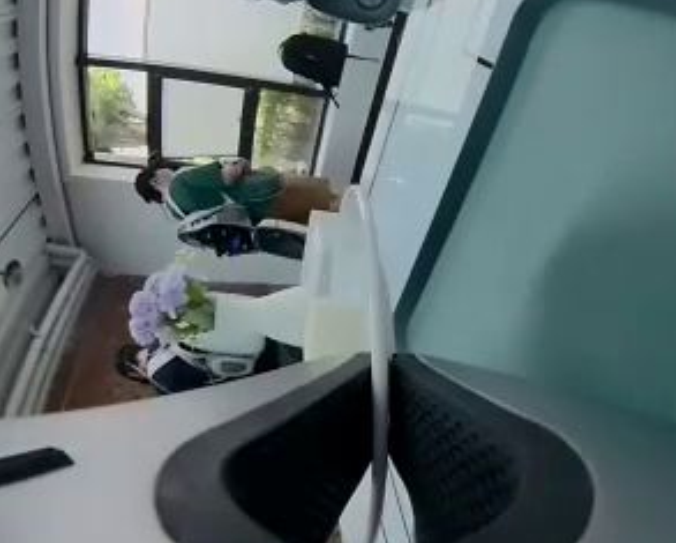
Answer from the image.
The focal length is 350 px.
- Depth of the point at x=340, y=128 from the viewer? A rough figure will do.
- Approx. 275 cm
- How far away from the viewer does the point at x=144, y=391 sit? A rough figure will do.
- Approx. 292 cm
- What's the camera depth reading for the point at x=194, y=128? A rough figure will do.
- Approx. 290 cm
